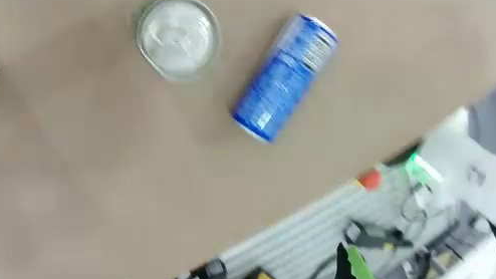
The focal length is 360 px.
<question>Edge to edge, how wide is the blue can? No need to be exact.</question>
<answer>5 cm</answer>
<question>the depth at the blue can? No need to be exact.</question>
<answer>35 cm</answer>
